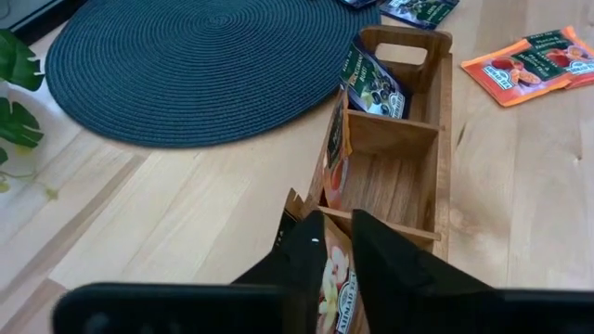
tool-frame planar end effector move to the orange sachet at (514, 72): right 195 millimetres; up 45 millimetres
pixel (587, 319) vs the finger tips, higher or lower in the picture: lower
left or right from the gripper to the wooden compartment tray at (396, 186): right
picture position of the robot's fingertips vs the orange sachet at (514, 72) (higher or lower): lower
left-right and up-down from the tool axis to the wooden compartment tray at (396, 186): right 63 millimetres; down 35 millimetres
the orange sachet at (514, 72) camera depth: 285 millimetres
